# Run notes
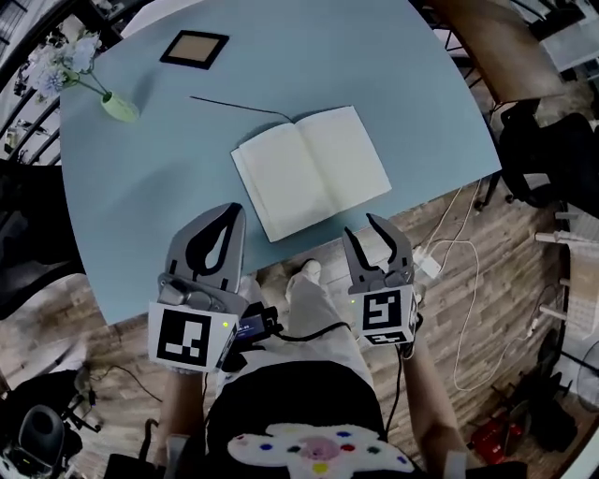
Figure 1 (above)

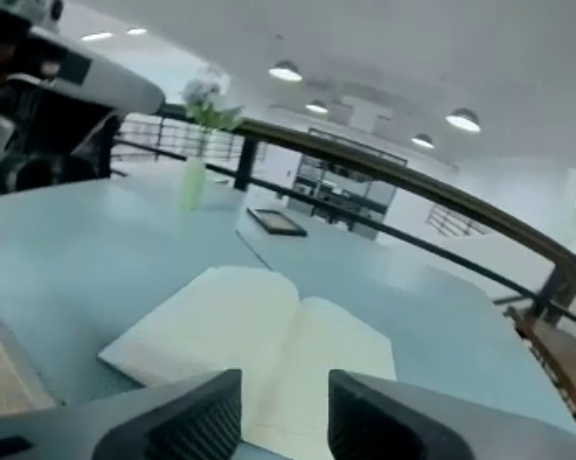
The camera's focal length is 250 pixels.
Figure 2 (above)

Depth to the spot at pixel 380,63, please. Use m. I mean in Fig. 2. Maybe 4.2 meters.
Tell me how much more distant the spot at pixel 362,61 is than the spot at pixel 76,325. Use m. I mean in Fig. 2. Looks like 4.2 meters.
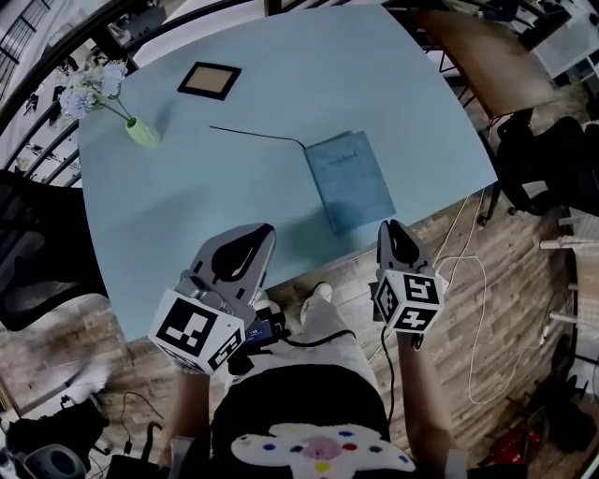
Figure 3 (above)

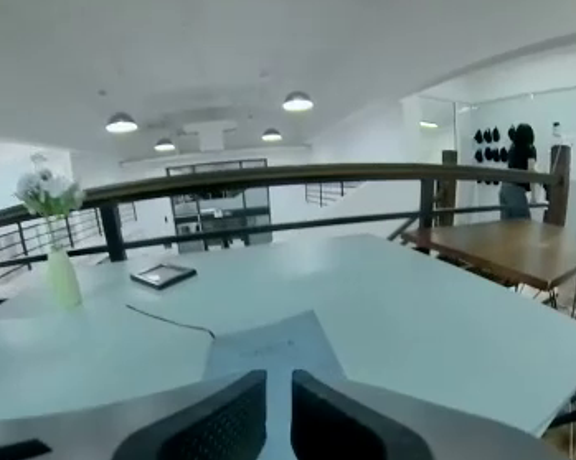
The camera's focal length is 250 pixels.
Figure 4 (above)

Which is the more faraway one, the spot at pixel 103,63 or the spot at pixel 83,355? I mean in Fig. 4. The spot at pixel 103,63 is the farther one.
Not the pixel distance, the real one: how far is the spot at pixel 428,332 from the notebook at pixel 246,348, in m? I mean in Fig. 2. Best guess: 0.3 meters.
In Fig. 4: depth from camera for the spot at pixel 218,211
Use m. 7.5 meters.
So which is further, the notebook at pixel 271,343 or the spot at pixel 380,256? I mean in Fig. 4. The farther one is the spot at pixel 380,256.
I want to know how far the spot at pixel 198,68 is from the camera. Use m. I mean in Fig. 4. 4.0 meters or so.
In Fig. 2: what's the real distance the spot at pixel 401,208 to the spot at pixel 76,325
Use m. Around 7.1 meters.
